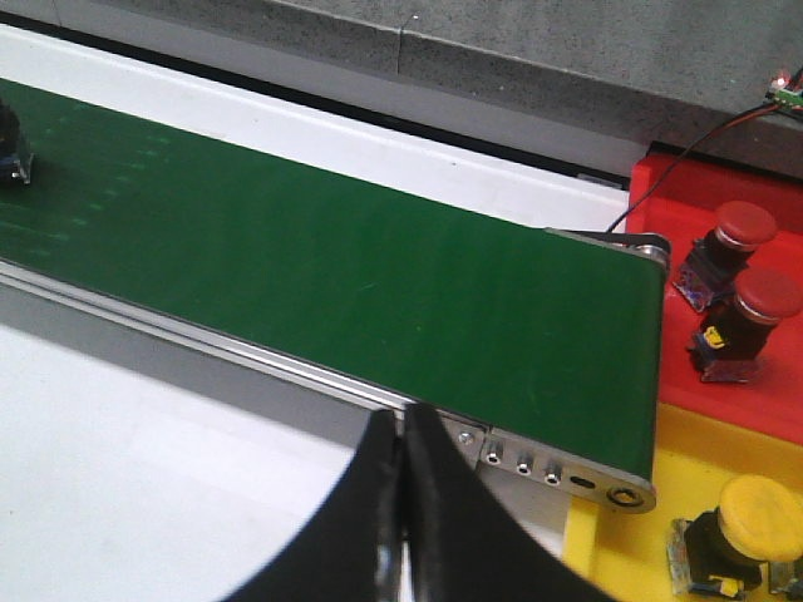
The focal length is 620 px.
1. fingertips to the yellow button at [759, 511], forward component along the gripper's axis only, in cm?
12 cm more.
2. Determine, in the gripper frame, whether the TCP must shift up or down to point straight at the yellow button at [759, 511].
In the gripper's frame, pointing straight at the yellow button at [759, 511] requires the gripper to move down.
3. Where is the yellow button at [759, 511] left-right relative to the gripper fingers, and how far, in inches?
6 in right to line up with the yellow button at [759, 511].
